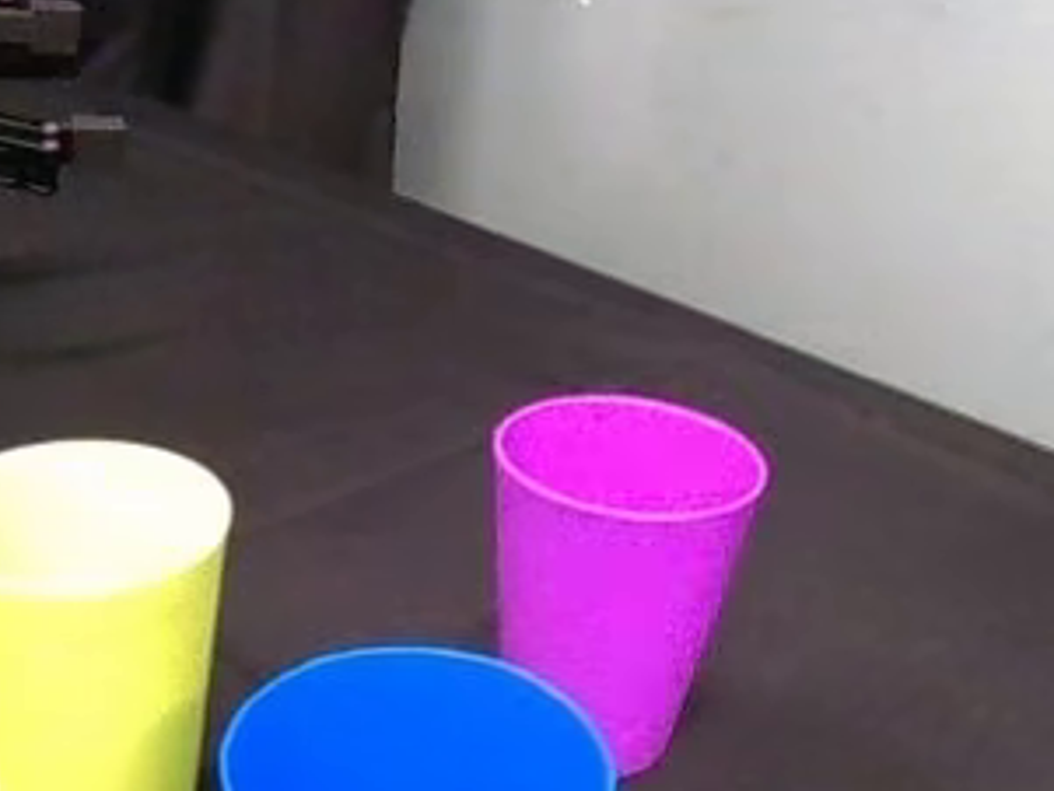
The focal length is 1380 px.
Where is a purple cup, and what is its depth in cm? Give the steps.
Pixel: (621, 607)
Edges: (500, 532), (716, 614)
Span in pixels = √((716 − 500)² + (614 − 532)²) = 231 px
Actual span ≈ 5.4 cm
Distance = focal length × actual span ÷ span in pixels = 1380 × 5.4 ÷ 231 = 32.3 cm
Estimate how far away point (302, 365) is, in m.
0.560
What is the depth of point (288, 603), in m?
0.411
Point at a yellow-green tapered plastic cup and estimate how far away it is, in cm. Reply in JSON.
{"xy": [71, 554], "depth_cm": 31.3}
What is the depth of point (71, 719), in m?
0.277
